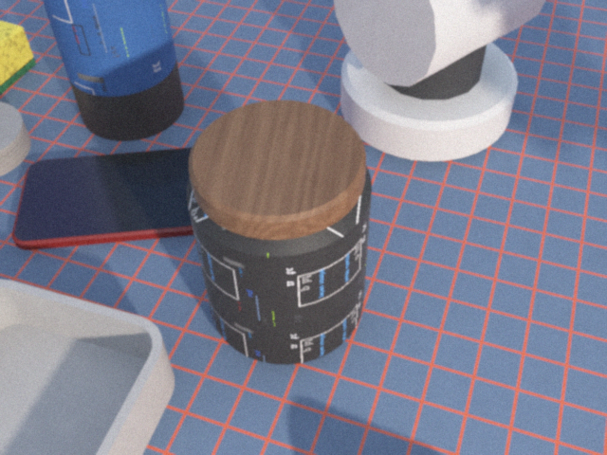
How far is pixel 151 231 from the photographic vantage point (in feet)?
1.415

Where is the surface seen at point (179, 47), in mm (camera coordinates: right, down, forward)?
(-101, -146, 572)

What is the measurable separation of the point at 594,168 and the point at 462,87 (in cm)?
10.4

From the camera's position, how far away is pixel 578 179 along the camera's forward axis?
463 millimetres

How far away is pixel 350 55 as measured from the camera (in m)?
0.501

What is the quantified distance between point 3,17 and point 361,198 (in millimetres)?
441

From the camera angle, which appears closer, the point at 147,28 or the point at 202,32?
the point at 147,28

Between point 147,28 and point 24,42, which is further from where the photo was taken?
point 24,42

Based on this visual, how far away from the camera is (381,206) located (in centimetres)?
45.1

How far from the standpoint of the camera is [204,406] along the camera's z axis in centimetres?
36.2

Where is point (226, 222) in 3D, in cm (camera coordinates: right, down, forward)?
(-3.3, -0.2, 30.0)

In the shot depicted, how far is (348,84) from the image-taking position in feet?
1.580

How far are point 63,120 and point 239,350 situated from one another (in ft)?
0.808

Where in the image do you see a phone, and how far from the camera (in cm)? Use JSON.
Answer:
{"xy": [103, 199], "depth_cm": 44.9}

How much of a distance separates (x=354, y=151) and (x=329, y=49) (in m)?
0.274

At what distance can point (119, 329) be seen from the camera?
36.0cm

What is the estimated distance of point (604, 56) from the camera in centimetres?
55.2

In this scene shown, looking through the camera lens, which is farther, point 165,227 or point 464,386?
point 165,227
